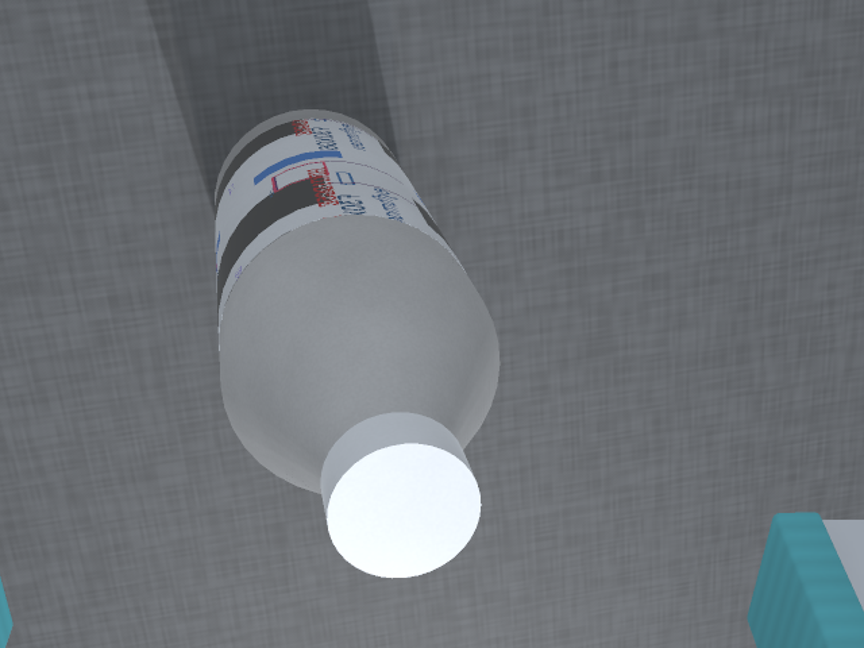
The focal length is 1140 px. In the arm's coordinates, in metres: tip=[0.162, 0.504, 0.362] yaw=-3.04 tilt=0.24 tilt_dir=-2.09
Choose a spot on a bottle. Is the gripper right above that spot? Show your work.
Bottle: at (351, 339)
Spot straight below the gripper: (259, 76)
Error right in the image ≈ 0.011 m
Error up in the image ≈ -0.025 m
Image right, in the arm's axes = (cos(yaw), sin(yaw)) = (cos(-3.04), sin(-3.04)) = (-0.995, -0.101)
Image up, in the arm's axes = (-sin(yaw), cos(yaw)) = (0.101, -0.995)
Move = error right * image right + error up * image up = 0.011 * (-0.995, -0.101) + (-0.025) * (0.101, -0.995) = (-0.013, 0.024) m
Target = tip + move = (0.162, 0.504) + (-0.013, 0.024) = (0.149, 0.528) m
Length of the move = sqrt((-0.013)^2 + 0.024^2) = 0.027 m
Lined up (within 0.02 m)? 0.027 >= 0.02, so no
